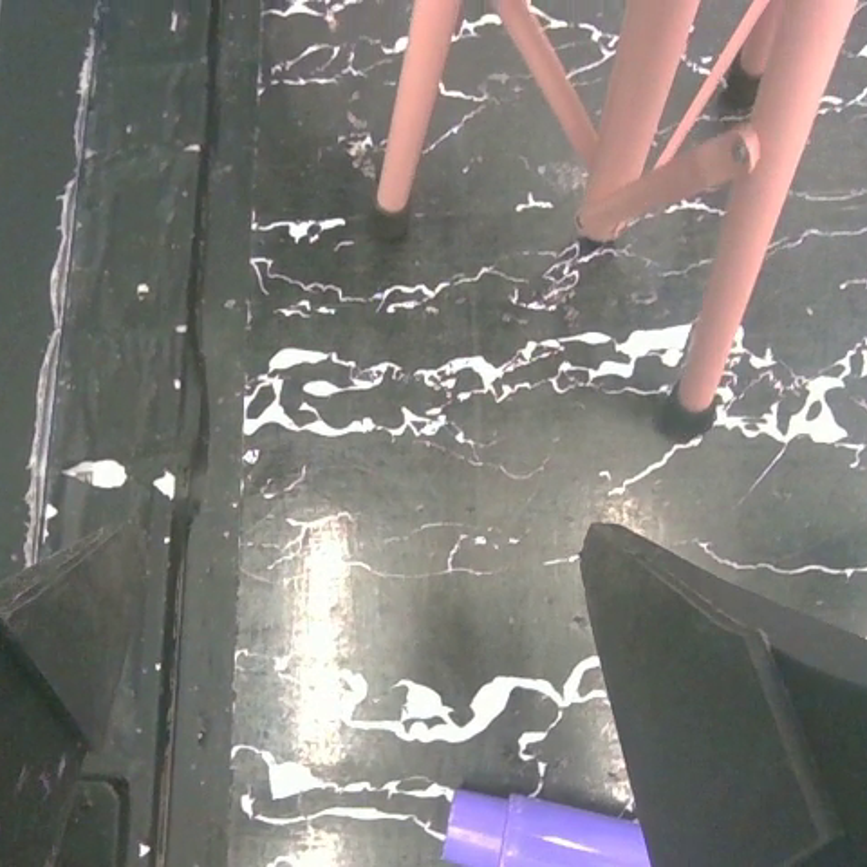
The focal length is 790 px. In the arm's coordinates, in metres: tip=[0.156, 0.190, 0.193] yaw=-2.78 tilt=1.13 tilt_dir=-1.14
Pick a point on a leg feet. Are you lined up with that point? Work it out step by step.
Leg feet: pixel (685, 412)
Going straight down, the gripper lands at: (419, 595)
Offset right in the image: about 0.112 m
Offset up in the image: about 0.072 m
Image right, in the arm's axes = (cos(yaw), sin(yaw)) = (cos(-2.78), sin(-2.78)) = (-0.935, -0.354)
Image up, in the arm's axes = (-sin(yaw), cos(yaw)) = (0.354, -0.935)
Move = offset right * image right + offset up * image up = 0.112 * (-0.935, -0.354) + 0.072 * (0.354, -0.935) = (-0.079, -0.107) m
New position = tip + move = (0.156, 0.190) + (-0.079, -0.107) = (0.077, 0.083) m
Length of the move = sqrt((-0.079)^2 + (-0.107)^2) = 0.133 m
Lined up (within 0.02 m)? 0.133 >= 0.02, so no
